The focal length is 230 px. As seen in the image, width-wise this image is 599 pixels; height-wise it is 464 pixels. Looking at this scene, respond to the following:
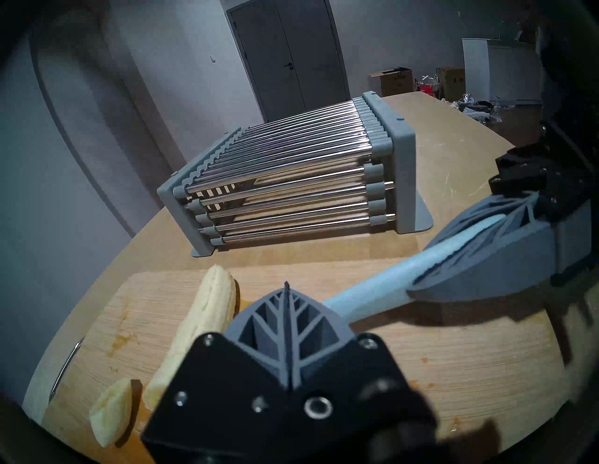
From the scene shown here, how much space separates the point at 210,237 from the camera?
252 millimetres

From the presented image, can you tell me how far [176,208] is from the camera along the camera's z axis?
21.9cm

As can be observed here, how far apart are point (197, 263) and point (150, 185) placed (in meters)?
1.776

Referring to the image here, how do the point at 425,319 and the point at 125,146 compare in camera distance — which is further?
the point at 125,146

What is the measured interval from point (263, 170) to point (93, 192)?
138.1cm

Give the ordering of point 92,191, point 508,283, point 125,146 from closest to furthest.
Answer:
1. point 508,283
2. point 92,191
3. point 125,146

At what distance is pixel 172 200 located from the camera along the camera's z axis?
213 mm

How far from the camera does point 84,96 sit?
3.770ft

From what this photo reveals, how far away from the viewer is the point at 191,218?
0.752 feet

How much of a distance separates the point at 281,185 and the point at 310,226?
50mm

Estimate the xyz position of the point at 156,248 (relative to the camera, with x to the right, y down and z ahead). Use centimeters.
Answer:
(-19.4, 2.6, 30.9)

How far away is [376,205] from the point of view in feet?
0.614

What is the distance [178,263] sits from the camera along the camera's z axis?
26.5cm

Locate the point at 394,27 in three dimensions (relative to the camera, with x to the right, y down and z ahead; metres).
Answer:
(1.485, -2.992, 2.775)

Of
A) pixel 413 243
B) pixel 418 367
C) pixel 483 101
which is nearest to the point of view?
pixel 418 367

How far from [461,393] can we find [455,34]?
4.558 meters

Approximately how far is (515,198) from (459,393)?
0.308ft

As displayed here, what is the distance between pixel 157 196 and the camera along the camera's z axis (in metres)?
1.721

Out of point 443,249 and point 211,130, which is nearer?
point 443,249

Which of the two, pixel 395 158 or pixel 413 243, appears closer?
pixel 395 158

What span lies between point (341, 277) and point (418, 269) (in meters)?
0.069

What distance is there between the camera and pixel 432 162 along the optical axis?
10.99 inches

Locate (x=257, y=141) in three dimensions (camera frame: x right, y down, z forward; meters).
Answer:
(-0.044, -0.109, 0.274)
